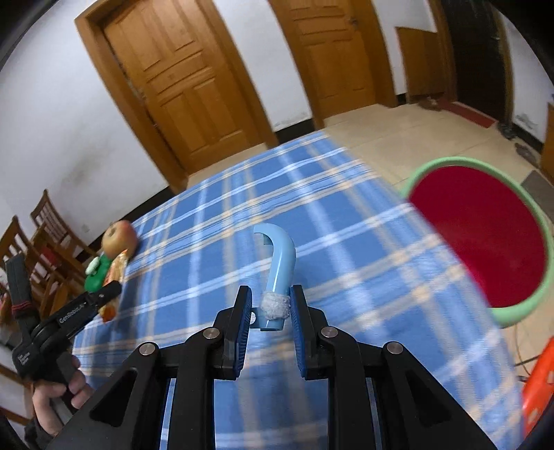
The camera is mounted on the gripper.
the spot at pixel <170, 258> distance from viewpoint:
10 in
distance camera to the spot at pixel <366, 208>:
8 in
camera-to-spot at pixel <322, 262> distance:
7 in
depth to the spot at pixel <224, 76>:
53 in
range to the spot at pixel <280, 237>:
6 in
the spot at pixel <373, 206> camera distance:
8 in
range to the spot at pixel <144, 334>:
8 in
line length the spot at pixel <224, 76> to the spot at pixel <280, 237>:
71 in
